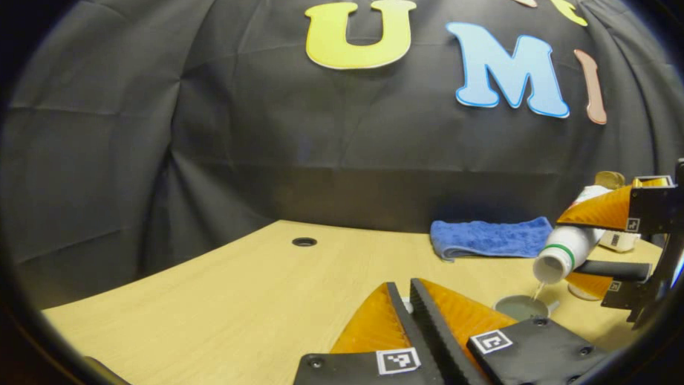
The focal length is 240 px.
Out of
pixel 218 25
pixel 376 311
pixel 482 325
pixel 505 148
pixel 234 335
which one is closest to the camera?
pixel 482 325

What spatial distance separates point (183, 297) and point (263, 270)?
0.493 ft

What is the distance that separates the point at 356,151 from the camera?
596 mm

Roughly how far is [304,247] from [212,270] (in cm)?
21.3

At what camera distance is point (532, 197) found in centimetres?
50.3

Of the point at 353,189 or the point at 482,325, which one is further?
the point at 353,189

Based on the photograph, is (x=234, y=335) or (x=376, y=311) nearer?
(x=376, y=311)

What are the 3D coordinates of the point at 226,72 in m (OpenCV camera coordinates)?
(-0.390, -0.448, 0.621)

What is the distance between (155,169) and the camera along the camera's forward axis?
2.031 feet

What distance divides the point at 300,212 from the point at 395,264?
0.343m

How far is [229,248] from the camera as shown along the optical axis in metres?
0.432

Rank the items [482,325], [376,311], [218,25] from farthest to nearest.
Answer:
[218,25] → [376,311] → [482,325]

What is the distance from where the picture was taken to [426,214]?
23.35 inches

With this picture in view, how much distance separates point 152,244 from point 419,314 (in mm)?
907

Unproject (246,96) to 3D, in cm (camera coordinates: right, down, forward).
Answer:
(-29.5, -32.9, 61.9)

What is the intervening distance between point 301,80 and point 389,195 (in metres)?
0.438

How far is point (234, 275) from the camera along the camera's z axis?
1.071 feet

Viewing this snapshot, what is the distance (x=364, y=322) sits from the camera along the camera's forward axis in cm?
9.4

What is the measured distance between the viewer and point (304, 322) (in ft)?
0.770

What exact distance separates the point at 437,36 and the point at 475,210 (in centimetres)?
58.4

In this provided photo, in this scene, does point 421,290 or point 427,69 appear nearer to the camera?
point 421,290

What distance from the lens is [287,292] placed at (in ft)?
0.984

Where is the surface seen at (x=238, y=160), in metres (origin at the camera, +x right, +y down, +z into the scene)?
(-0.313, -0.105, 0.656)
